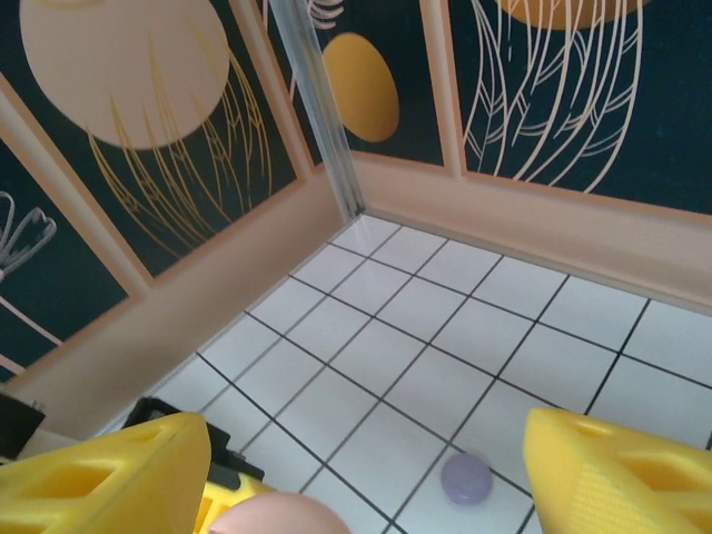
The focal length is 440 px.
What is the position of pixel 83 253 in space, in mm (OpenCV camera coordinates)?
(-373, -25, 598)

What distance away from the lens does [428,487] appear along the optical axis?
0.45m

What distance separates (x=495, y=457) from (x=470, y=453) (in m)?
0.03

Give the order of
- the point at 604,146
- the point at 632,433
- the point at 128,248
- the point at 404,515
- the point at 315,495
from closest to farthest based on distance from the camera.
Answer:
the point at 632,433 → the point at 404,515 → the point at 315,495 → the point at 604,146 → the point at 128,248

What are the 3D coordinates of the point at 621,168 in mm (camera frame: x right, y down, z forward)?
(310, -120, 508)

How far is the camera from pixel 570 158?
54.3cm

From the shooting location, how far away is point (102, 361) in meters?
0.66

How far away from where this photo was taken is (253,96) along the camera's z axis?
0.70 metres

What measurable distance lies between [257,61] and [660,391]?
702 millimetres

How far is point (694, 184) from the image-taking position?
46.5 cm

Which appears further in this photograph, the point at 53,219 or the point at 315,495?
the point at 53,219

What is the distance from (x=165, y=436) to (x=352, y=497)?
0.43m

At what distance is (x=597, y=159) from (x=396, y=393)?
1.217 ft

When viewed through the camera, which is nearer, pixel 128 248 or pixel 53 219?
pixel 53 219

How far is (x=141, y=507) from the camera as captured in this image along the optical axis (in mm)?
67

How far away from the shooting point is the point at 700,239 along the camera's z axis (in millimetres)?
494

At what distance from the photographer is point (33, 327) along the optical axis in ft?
1.90

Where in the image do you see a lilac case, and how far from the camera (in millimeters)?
(466, 480), 425 millimeters
